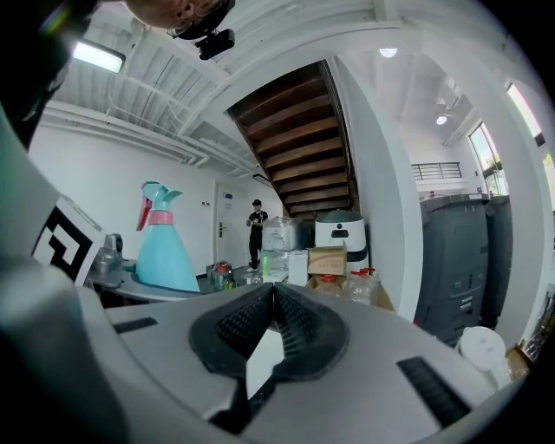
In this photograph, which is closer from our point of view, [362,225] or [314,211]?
[362,225]

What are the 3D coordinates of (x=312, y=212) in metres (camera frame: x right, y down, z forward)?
(0.683, -0.137, 2.532)

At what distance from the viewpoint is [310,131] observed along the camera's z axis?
4.584ft

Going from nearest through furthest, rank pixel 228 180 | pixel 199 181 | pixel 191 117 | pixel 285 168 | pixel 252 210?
pixel 191 117
pixel 285 168
pixel 199 181
pixel 228 180
pixel 252 210

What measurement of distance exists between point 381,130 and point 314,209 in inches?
76.64

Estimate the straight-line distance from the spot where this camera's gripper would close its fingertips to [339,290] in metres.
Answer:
1.00

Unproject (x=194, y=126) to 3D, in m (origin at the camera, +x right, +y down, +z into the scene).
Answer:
(-1.142, -1.290, 1.408)

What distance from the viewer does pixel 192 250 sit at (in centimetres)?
216.7

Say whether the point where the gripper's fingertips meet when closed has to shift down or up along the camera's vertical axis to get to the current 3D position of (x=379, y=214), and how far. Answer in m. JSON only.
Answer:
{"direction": "up", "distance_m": 0.093}

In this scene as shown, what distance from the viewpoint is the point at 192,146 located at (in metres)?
1.85

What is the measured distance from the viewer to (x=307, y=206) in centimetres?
248.6

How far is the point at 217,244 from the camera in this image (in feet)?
8.47

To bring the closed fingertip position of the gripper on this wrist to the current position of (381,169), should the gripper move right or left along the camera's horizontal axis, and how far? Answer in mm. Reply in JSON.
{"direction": "right", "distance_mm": 648}

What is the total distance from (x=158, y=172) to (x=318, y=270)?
2.73 m

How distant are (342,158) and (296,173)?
2.318 feet

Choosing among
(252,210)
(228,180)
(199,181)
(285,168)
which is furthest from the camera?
(252,210)

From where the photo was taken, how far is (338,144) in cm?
142.5

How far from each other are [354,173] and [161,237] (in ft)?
8.63

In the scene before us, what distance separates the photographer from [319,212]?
243.4 cm

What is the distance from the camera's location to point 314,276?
3.499 feet

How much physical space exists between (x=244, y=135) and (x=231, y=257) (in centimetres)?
243.4

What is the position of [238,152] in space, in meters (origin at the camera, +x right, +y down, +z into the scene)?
(-0.792, -1.380, 2.458)

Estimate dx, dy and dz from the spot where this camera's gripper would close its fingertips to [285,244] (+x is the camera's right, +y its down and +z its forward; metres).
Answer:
(0.104, 0.243, 1.478)

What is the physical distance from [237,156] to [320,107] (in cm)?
165.4

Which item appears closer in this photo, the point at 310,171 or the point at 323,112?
the point at 323,112

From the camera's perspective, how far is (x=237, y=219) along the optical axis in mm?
3057

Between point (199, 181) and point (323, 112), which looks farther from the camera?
point (199, 181)
